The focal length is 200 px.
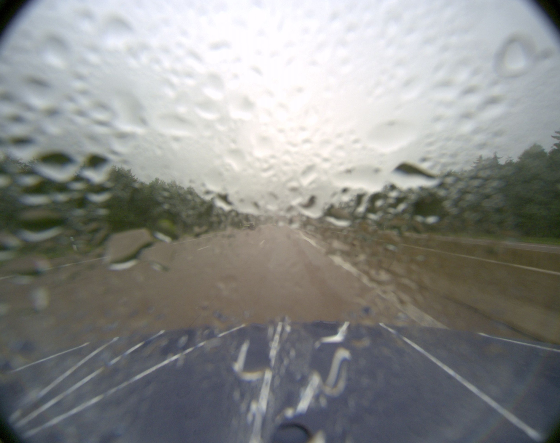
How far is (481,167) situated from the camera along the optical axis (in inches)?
1863

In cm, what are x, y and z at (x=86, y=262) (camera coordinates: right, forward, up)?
(-949, 957, -187)

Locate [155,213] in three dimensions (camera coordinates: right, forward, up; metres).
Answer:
(-25.84, 40.51, 2.13)

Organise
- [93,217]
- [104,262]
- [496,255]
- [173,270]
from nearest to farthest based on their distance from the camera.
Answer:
[496,255] < [173,270] < [104,262] < [93,217]

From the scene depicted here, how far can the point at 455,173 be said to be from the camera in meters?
53.1

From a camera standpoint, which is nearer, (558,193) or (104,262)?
(104,262)

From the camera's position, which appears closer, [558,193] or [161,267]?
[161,267]

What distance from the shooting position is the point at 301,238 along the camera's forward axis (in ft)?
58.7

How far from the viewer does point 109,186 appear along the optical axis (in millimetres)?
37138

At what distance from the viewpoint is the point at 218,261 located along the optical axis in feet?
28.3

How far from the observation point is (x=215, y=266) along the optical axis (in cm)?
777

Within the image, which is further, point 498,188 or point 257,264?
point 498,188

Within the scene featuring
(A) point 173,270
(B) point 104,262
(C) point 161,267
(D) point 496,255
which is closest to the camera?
(D) point 496,255

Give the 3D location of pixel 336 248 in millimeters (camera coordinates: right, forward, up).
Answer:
(3069, 10907, -1366)

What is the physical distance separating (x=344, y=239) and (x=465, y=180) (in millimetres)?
56054

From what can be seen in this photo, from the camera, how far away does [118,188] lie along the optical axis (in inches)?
1580

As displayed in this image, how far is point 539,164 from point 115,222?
71.6 m

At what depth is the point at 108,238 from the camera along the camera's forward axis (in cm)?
2834

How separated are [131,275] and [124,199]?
39.8m

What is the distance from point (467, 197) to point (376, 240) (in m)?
52.3

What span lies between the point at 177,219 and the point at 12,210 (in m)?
27.6

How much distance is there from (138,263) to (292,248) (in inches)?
303

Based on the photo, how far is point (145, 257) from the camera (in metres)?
10.3
